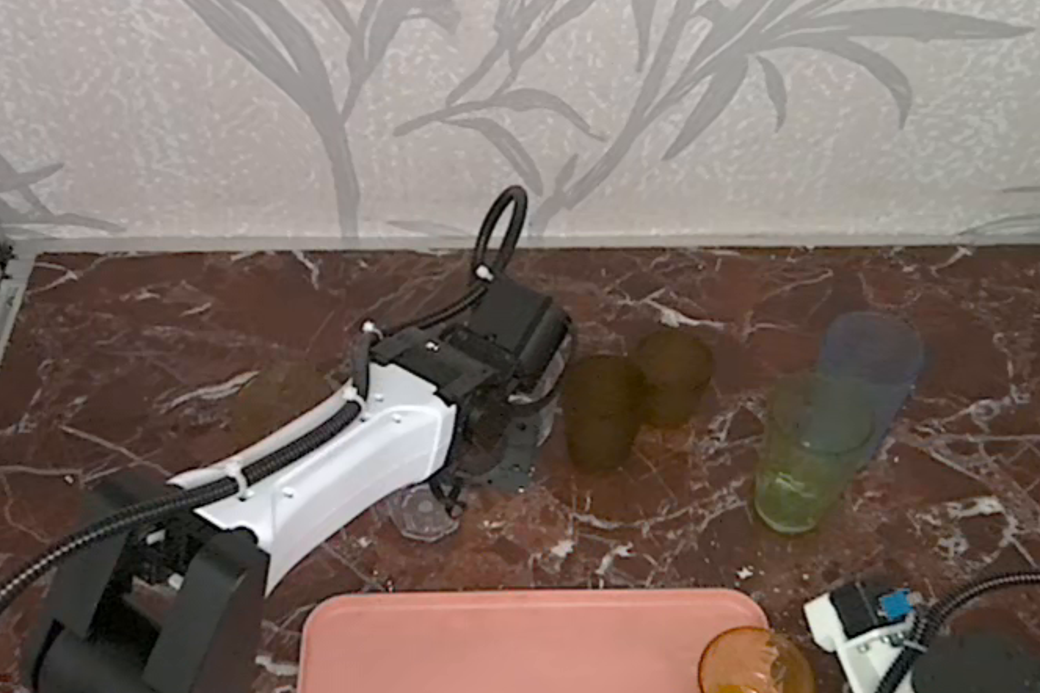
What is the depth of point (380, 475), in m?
0.638
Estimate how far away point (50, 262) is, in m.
1.236
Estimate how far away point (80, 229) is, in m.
1.266
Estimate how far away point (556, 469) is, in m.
1.066
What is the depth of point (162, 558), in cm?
56.8
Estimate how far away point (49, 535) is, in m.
1.021
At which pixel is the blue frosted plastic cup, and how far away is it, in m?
(869, 366), 1.007 m
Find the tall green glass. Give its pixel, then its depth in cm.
(811, 438), 94.0 cm
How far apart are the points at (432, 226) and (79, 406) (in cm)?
41.2
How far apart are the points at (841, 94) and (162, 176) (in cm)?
70.2
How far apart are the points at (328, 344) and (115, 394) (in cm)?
21.2
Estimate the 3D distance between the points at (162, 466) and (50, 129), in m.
0.374
